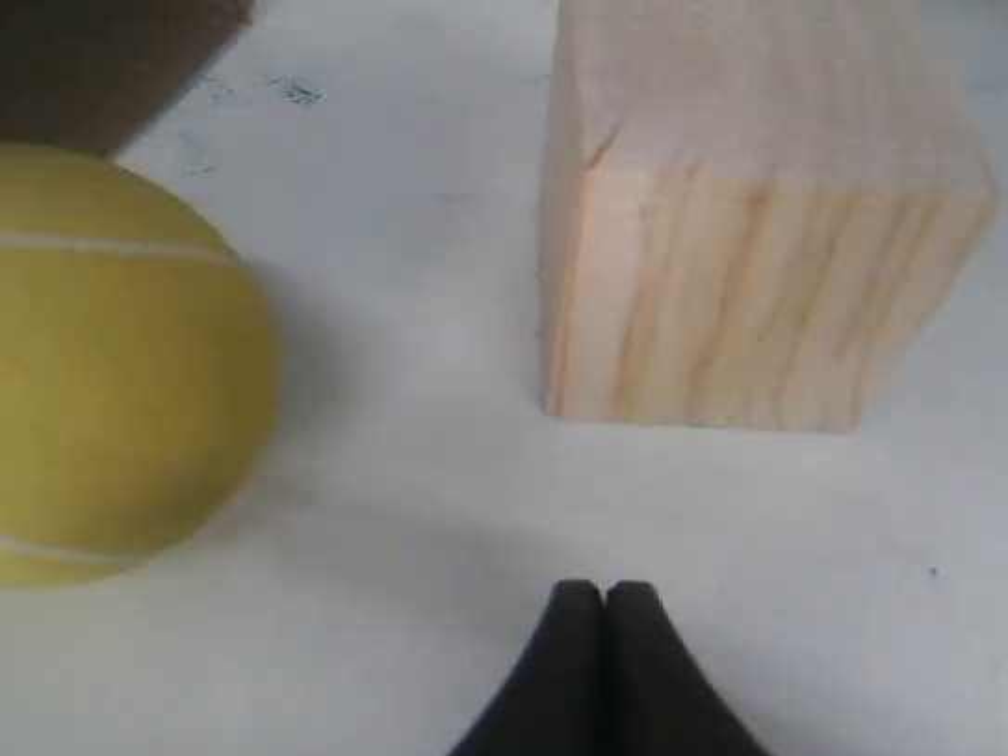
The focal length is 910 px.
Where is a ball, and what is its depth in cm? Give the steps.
Location: (138, 325)
Edges: (139, 177), (139, 563)
Size in the image = 563 - 177 = 386 px
Real size: about 5.6 cm
Depth = focal length * real size / size in the image = 910 * 5.6 / 386 = 13.2 cm
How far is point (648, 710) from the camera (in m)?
0.085
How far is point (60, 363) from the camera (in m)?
0.115
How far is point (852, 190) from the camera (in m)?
0.134
